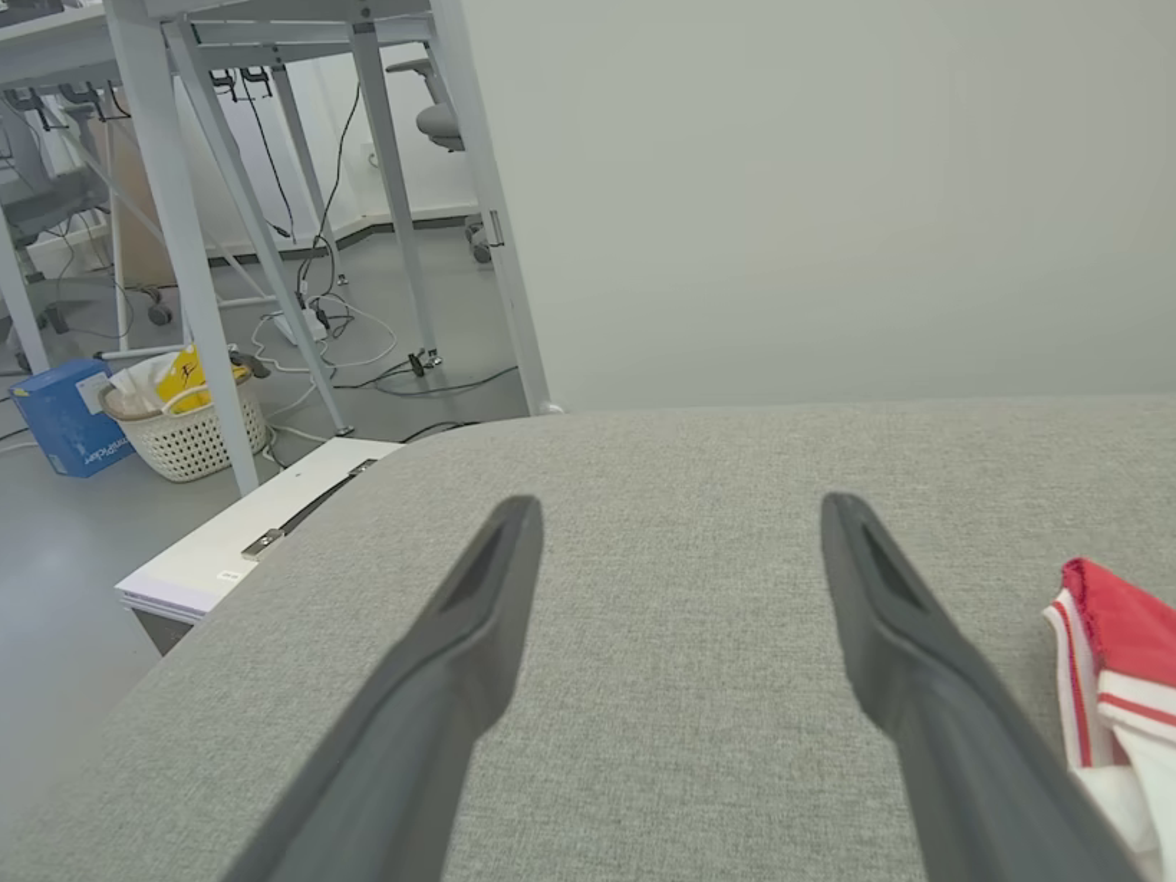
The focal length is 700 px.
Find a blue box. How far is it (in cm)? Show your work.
Position in the image: (82, 441)
Endpoints: (54, 368), (97, 472)
Size in the image = √((97 − 54)² + (472 − 368)²) = 113 px
Real size ≈ 22.6 cm
Depth = focal length × real size ÷ size in the image = 700 × 22.6 ÷ 113 = 140.0 cm
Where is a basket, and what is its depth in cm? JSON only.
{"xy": [177, 441], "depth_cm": 134.1}
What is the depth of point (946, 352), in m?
0.650
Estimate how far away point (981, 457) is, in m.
0.367
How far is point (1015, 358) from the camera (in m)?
0.637
